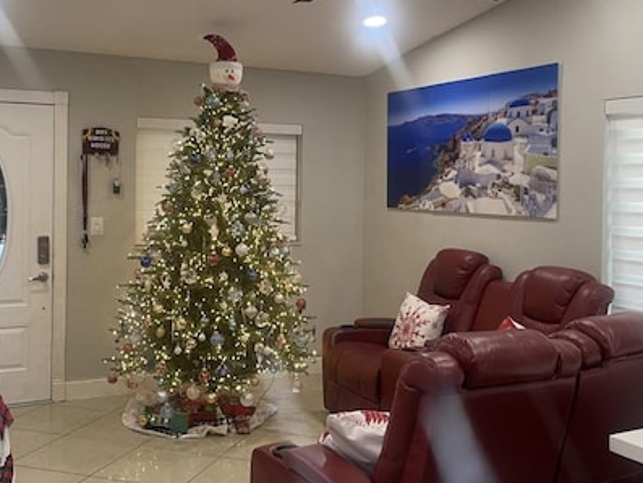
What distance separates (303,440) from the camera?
14.3 ft

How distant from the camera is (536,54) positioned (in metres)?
4.22

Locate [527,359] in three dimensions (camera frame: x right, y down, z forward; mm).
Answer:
(630, 356, 2160)

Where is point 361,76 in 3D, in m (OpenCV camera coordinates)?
(0.35, -1.43, 5.89)

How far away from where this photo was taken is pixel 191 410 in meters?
4.46

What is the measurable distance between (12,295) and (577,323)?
382 centimetres

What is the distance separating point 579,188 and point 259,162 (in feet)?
6.50

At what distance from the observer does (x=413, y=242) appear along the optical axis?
538 cm

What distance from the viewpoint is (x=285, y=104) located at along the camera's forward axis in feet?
18.3

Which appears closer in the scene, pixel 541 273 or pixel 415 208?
pixel 541 273

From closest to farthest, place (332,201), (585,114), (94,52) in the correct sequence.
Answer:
(585,114)
(94,52)
(332,201)

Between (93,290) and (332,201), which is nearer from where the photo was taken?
(93,290)

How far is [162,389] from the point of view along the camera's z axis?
169 inches

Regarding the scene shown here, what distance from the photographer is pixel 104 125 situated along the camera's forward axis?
491 cm

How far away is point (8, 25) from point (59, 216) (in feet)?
4.40

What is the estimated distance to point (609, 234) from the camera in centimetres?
389

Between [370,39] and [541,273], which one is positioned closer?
[541,273]

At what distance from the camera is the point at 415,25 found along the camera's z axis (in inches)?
186

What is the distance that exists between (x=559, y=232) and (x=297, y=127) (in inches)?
94.0

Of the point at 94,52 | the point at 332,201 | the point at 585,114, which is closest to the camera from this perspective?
the point at 585,114

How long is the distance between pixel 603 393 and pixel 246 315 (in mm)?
2319

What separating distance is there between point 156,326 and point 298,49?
227 cm

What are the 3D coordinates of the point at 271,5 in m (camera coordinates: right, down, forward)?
(-0.31, -1.46, 4.15)
